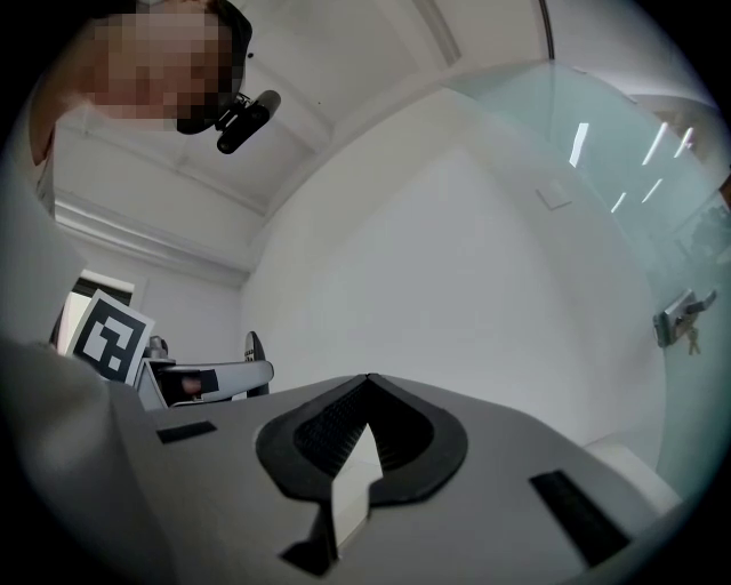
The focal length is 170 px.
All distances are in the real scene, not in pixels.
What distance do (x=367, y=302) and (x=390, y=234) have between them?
10.56 inches

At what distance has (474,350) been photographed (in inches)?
15.60

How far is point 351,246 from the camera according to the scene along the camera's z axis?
2.418 feet

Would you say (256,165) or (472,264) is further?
(256,165)

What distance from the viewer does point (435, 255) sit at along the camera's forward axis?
516 mm

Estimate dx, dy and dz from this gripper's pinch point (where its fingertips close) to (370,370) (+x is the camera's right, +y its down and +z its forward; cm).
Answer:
(1.7, 21.8, 44.5)

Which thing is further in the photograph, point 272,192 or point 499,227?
point 272,192

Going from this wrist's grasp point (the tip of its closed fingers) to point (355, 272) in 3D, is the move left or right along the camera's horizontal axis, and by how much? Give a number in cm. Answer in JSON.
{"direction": "left", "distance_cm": 4.1}

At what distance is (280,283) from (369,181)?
0.803 meters

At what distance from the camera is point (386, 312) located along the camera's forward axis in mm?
570

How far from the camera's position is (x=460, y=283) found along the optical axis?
45.5 centimetres

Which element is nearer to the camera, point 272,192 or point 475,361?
point 475,361

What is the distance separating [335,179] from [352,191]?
25.2 centimetres

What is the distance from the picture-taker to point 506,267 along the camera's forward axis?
39.0 cm

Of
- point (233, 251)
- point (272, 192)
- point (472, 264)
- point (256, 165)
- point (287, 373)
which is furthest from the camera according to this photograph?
point (272, 192)

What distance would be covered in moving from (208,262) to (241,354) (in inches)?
34.02

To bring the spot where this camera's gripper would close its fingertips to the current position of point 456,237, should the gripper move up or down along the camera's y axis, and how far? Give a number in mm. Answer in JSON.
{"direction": "up", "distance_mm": 219}

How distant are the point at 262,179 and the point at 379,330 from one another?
244.6 cm

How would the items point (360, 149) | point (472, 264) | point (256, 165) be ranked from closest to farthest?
point (472, 264) → point (360, 149) → point (256, 165)

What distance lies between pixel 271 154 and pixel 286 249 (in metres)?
1.532

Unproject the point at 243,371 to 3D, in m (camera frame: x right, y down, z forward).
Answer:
(-0.121, 0.079, 0.138)

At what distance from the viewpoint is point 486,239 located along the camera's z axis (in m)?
0.435

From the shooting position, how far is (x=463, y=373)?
0.397 m

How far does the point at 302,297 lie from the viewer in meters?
0.863

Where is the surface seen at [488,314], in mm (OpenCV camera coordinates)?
(316, 63, 397)

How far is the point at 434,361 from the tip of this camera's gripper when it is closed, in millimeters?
420

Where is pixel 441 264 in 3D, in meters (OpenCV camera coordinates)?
(0.225, -0.080, 0.500)
